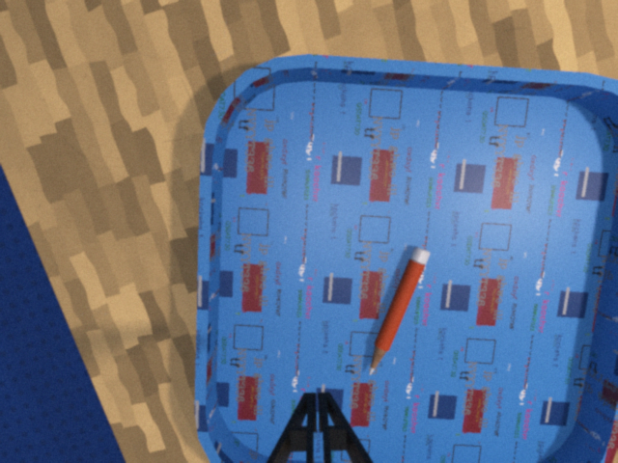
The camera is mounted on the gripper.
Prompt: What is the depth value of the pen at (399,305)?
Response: 8.7 inches

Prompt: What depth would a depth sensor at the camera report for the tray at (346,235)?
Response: 8.9 inches

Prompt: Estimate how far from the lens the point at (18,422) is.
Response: 37.3 inches

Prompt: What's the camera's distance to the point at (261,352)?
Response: 9.3 inches

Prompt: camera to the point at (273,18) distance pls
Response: 8.4 inches

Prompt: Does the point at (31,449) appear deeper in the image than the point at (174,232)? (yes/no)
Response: yes

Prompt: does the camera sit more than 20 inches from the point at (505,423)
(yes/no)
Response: no

